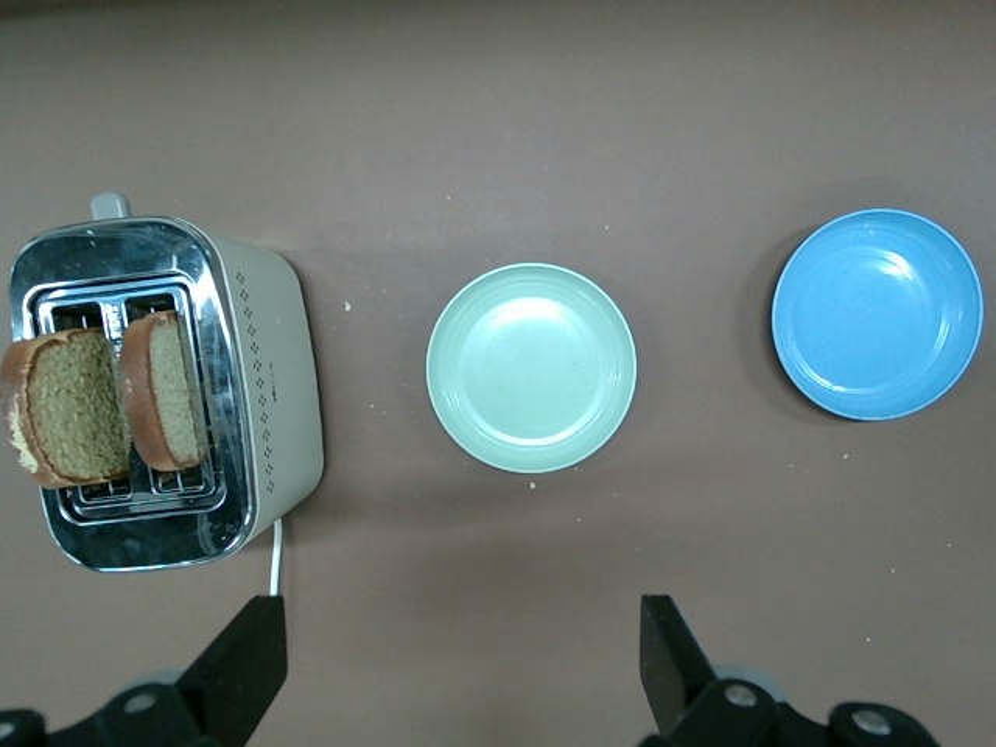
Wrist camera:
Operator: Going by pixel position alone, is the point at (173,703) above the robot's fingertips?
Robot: No.
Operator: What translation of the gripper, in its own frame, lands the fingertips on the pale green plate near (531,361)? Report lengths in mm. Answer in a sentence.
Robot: Relative to the gripper's fingertips, the pale green plate is positioned 37 millimeters right, 42 millimeters up and 428 millimeters forward.
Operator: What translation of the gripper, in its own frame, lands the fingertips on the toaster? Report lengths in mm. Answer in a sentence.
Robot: Relative to the gripper's fingertips, the toaster is positioned 253 millimeters left, 117 millimeters up and 255 millimeters forward.
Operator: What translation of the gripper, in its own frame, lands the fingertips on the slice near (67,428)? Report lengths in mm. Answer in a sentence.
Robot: Relative to the gripper's fingertips, the slice near (67,428) is positioned 278 millimeters left, 10 millimeters up and 231 millimeters forward.
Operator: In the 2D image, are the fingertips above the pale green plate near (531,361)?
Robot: No.
